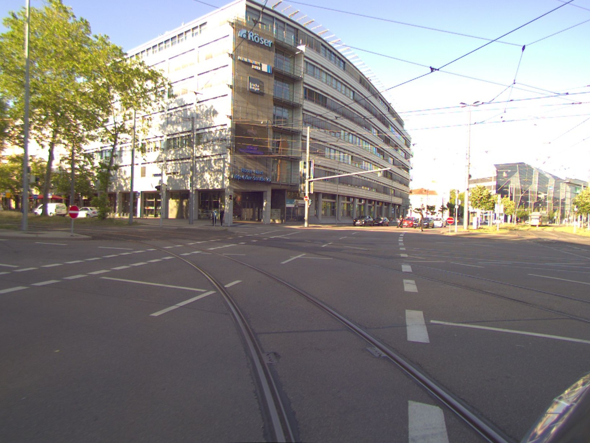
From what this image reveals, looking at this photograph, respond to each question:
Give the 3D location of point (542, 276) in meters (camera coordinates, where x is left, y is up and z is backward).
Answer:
(-6.19, -1.32, -9.62)

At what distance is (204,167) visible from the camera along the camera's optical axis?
142ft

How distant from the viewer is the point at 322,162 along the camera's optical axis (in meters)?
50.0

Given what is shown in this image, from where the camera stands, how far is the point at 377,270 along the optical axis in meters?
9.69

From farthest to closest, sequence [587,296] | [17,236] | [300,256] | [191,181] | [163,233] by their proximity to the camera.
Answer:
[191,181] → [163,233] → [17,236] → [300,256] → [587,296]

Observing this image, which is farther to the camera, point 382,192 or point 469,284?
point 382,192

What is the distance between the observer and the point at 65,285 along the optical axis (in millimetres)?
6651

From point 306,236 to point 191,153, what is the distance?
2129 centimetres

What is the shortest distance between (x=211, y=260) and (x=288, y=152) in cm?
3842

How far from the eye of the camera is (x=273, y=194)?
4901 cm

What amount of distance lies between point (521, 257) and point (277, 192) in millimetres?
36081

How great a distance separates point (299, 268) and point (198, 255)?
3.80 meters

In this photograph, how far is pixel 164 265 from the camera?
9240mm

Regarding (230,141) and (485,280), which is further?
(230,141)

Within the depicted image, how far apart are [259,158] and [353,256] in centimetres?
3197

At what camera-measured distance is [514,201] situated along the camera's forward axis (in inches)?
3148

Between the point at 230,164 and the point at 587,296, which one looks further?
the point at 230,164

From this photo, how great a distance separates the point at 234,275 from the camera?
8162 mm

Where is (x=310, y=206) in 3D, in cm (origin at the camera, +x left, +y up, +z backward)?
(-212, 199, -5146)

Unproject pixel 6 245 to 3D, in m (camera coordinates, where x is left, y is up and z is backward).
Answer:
(10.28, -0.83, -12.40)

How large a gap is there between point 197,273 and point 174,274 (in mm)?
505

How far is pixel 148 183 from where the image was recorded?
49.7 meters

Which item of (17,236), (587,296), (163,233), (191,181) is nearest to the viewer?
(587,296)
